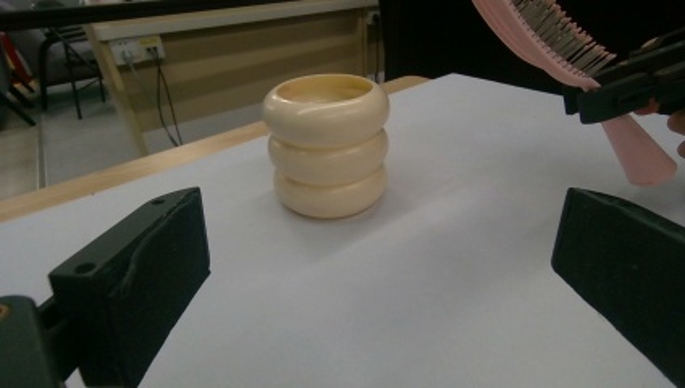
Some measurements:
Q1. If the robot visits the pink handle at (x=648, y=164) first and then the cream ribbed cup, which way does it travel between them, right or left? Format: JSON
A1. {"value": "left"}

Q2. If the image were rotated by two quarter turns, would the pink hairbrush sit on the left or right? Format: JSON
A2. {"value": "left"}

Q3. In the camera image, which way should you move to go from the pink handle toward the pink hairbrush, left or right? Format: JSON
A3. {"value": "left"}

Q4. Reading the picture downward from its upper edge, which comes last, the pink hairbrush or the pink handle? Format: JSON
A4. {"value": "the pink handle"}

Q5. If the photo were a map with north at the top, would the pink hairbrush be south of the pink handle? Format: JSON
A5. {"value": "no"}

